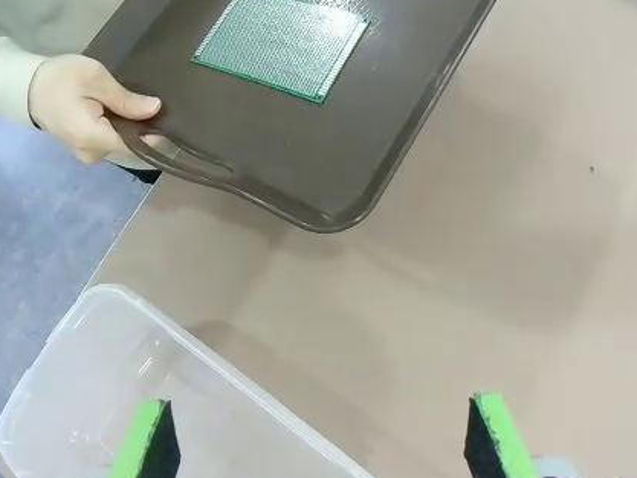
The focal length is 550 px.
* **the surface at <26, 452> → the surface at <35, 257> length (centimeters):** 128.9
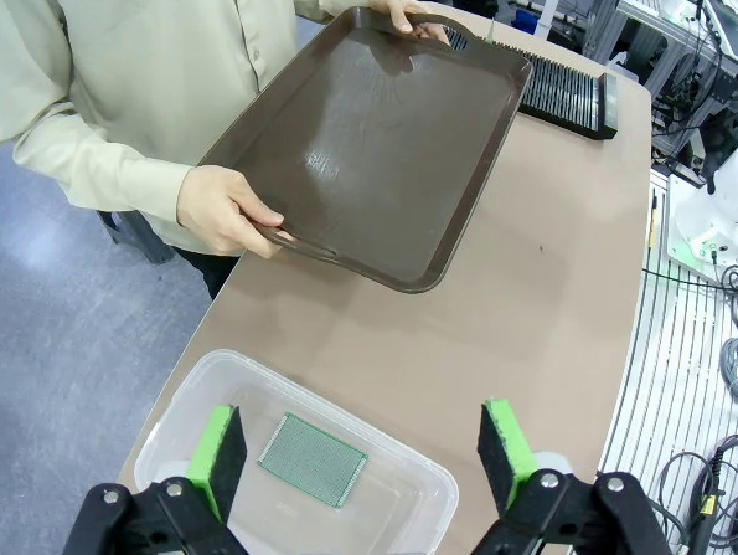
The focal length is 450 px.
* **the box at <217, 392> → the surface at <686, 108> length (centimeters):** 227.9
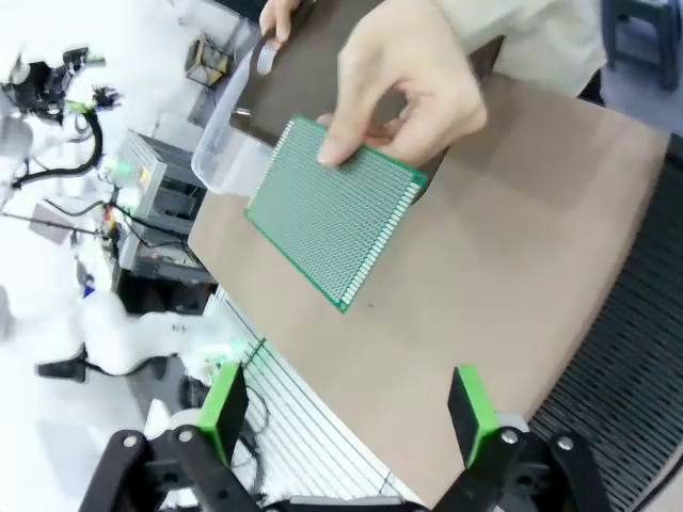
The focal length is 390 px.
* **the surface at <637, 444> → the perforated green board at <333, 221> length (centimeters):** 40.8
